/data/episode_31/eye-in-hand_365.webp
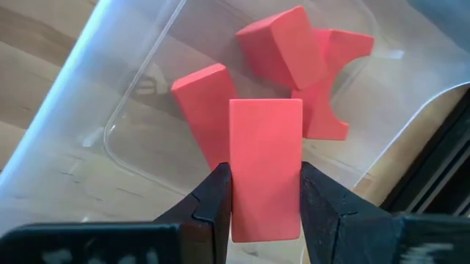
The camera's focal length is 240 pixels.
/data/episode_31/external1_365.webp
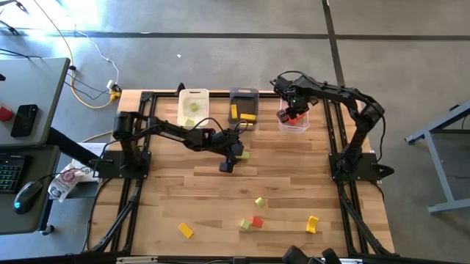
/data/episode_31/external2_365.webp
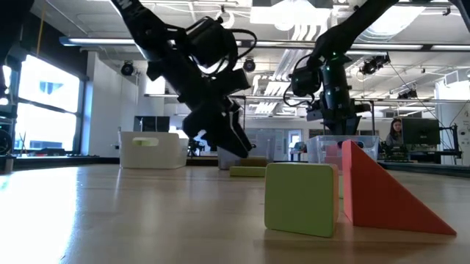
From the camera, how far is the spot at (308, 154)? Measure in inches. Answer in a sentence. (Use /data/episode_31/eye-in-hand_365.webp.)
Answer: Relative to the camera, the spot at (308, 154) sits at a depth of 7.4 inches.
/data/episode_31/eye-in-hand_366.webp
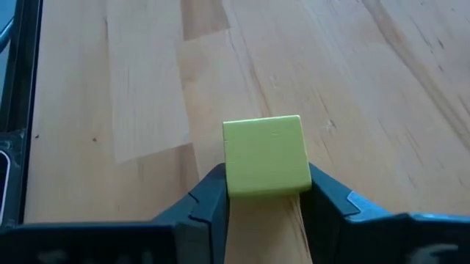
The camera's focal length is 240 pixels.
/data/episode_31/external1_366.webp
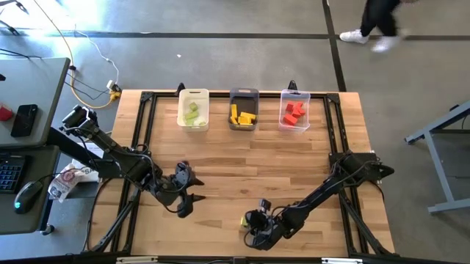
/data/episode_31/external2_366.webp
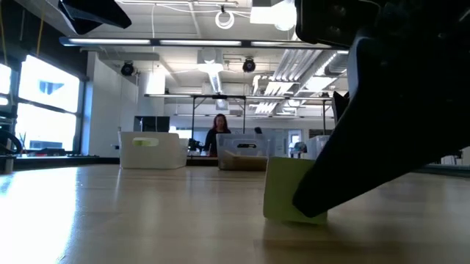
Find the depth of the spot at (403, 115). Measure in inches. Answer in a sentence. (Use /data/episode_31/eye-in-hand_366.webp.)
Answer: The z-distance from the camera to the spot at (403, 115) is 4.7 inches.
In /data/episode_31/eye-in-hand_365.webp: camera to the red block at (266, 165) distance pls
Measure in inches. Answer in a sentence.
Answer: From the lens, the red block at (266, 165) is about 3.8 inches away.
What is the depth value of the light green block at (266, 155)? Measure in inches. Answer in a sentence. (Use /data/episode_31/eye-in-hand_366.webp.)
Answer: From where the picture was taken, the light green block at (266, 155) is about 3.4 inches away.
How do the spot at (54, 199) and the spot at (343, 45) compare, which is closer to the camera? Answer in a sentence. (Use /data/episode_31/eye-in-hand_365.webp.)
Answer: Comparing the spot at (54, 199) with the spot at (343, 45), the nearer to the camera is the spot at (343, 45).
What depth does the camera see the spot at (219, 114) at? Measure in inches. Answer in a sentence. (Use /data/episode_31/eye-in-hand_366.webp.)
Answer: The estimated depth of the spot at (219, 114) from the camera is 5.2 inches.
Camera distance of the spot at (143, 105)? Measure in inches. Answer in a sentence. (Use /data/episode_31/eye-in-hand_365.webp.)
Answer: Relative to the camera, the spot at (143, 105) sits at a depth of 6.0 inches.
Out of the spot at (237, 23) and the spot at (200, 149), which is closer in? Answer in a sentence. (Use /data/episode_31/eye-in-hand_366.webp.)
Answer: Out of the spot at (237, 23) and the spot at (200, 149), closest to the camera is the spot at (200, 149).
